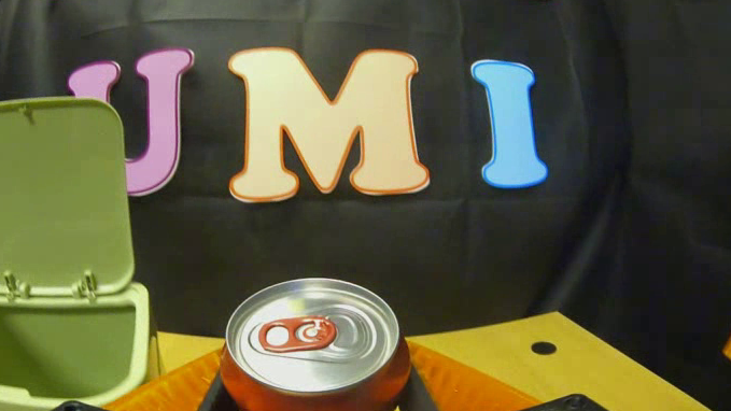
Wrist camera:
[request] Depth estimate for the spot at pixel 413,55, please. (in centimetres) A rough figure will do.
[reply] Approximately 58 cm.
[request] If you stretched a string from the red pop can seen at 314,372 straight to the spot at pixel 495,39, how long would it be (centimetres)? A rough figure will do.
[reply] Straight line: 74 cm.
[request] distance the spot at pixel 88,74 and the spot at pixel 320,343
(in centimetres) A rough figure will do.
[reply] Roughly 72 cm in a straight line.
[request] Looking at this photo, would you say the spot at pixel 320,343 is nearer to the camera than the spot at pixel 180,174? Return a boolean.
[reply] true
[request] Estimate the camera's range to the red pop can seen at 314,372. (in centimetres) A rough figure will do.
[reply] It's 9 cm away.
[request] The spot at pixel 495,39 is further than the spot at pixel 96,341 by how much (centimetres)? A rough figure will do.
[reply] It's 36 cm farther away.
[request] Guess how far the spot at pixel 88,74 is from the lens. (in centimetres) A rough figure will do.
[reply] Its depth is about 46 cm.
